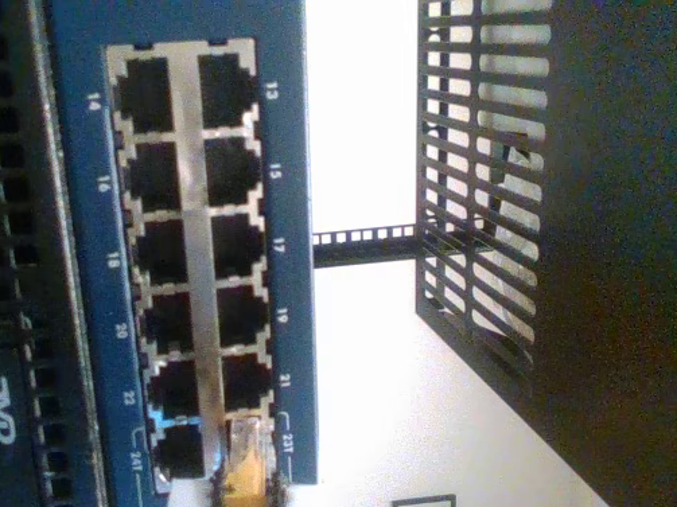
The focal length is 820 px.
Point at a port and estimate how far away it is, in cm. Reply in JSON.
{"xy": [238, 241], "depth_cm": 15.5}
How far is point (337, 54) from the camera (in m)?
1.90
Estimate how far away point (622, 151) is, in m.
0.32
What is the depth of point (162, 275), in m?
0.15
